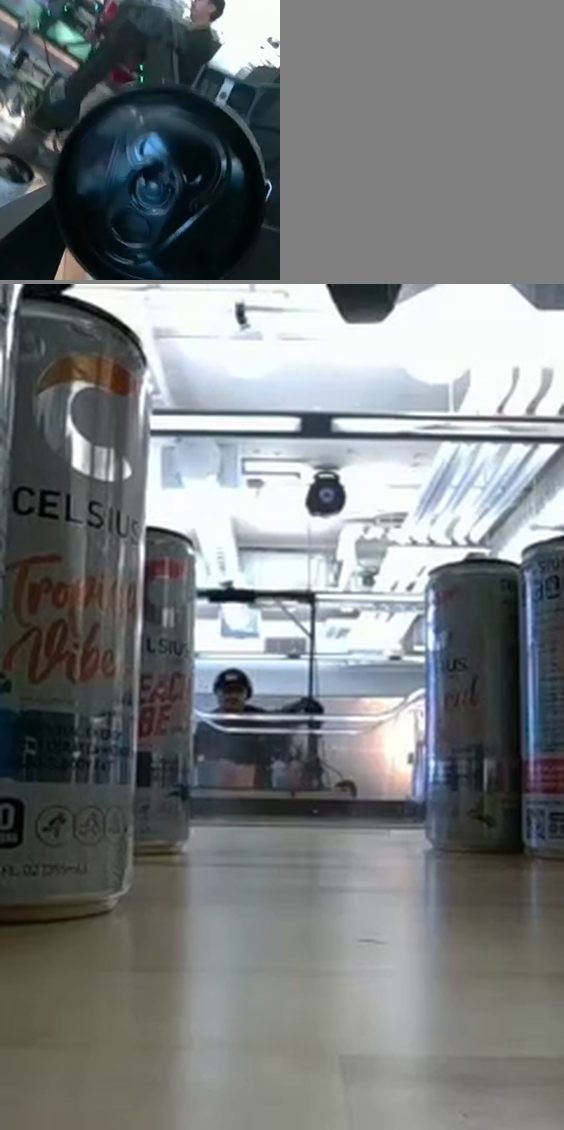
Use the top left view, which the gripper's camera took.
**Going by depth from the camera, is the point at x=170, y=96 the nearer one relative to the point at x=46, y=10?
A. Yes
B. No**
A

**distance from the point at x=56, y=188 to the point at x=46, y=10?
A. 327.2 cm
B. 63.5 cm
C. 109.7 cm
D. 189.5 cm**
D

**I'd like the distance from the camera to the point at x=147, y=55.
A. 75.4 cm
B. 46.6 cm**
B

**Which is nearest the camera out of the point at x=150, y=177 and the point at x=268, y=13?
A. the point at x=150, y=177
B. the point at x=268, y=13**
A

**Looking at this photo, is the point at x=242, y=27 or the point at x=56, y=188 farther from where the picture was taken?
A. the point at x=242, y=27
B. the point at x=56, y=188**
A

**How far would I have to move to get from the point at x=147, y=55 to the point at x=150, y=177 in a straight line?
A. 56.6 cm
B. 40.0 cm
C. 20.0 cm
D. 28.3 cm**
B

